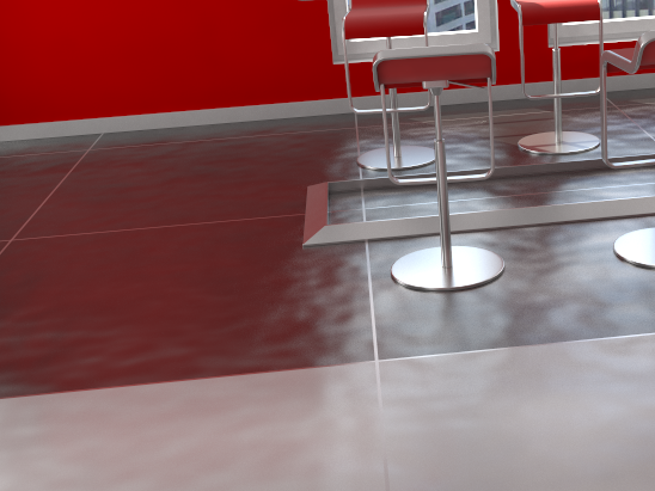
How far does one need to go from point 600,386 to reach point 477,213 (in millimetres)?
1460

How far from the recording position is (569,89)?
20.8ft

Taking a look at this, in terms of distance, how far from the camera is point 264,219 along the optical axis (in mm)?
4616

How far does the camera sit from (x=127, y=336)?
3591mm

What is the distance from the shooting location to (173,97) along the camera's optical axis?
6392 millimetres

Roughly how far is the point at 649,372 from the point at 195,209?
246cm

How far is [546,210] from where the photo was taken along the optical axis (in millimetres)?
4245

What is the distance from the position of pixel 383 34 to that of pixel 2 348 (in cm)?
229

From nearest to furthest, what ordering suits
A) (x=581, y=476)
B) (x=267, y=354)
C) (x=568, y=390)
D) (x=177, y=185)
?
(x=581, y=476) < (x=568, y=390) < (x=267, y=354) < (x=177, y=185)

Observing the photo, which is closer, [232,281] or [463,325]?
[463,325]

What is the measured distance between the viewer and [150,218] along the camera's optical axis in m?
4.79

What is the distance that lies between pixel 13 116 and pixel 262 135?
1525mm

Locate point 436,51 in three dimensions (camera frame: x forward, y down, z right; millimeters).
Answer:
(3348, -618, 348)

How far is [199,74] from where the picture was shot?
250 inches

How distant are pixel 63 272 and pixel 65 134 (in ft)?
7.92

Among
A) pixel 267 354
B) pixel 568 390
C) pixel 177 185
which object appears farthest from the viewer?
pixel 177 185

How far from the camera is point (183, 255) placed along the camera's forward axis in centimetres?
429

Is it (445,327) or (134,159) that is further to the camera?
(134,159)

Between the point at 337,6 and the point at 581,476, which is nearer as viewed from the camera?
the point at 581,476

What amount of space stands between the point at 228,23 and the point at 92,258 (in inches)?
92.4

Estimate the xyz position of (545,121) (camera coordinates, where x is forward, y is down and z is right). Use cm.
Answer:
(578, -69, 121)

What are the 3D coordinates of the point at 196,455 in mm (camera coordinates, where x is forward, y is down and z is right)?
(2822, 544, -335)

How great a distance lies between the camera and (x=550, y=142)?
5.31 meters
